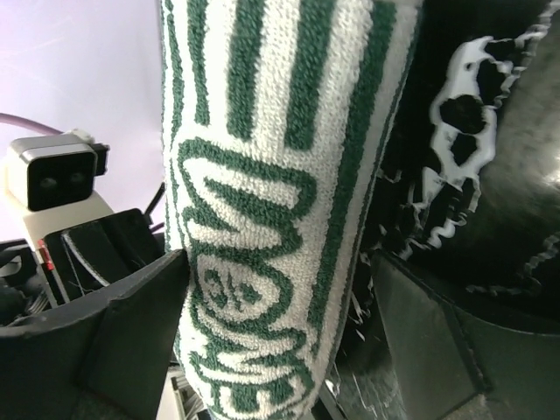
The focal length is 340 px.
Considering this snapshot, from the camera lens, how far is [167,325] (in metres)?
0.124

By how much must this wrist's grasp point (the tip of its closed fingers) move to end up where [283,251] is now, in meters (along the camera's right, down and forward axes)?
(0.002, -0.006, -0.029)

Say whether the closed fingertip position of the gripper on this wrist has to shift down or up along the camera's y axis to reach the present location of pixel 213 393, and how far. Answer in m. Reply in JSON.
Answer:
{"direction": "down", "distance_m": 0.062}

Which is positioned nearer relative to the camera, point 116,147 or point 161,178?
point 116,147

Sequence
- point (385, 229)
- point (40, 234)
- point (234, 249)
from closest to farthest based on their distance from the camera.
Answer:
point (234, 249)
point (385, 229)
point (40, 234)

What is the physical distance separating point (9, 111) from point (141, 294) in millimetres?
594

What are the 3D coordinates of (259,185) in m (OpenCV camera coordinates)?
(-0.008, -0.009, 0.108)

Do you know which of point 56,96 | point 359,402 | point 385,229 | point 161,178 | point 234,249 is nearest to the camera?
point 234,249

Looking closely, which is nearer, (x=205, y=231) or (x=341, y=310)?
(x=205, y=231)

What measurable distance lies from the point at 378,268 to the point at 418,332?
0.043 m

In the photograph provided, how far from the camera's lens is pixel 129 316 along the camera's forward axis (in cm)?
9.3

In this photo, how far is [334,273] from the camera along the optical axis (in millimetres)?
132

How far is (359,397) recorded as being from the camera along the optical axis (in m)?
0.186

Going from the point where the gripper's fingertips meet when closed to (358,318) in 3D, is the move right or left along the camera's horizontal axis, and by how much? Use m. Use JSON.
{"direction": "right", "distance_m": 0.040}

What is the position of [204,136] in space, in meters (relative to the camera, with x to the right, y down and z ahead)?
(-0.025, -0.024, 0.107)

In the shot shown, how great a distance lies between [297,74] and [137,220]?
185 mm

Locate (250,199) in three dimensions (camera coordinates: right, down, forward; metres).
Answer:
(-0.011, -0.005, 0.110)

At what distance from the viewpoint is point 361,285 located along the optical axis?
0.552 ft

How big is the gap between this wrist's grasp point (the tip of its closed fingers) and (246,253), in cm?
3.0

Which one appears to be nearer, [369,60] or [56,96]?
[369,60]

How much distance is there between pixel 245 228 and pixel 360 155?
4.5 cm

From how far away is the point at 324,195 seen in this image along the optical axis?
11.1cm

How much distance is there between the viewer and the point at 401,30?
0.295ft

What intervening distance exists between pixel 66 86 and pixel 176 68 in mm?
551

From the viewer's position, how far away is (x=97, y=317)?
3.11 inches

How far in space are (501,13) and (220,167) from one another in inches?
3.54

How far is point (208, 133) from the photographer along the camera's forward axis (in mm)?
107
